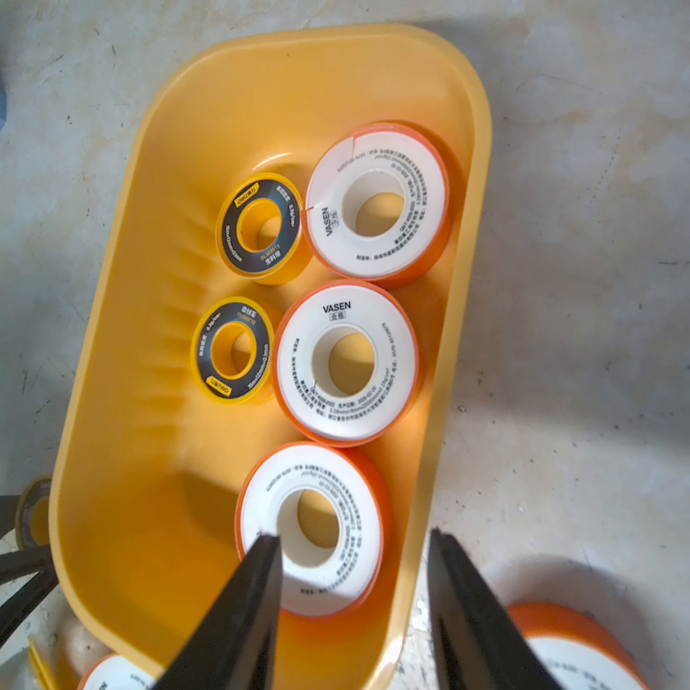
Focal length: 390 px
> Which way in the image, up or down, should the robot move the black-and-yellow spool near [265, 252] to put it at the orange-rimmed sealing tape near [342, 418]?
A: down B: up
A: down
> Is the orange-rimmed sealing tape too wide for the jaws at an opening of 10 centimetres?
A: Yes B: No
B: No
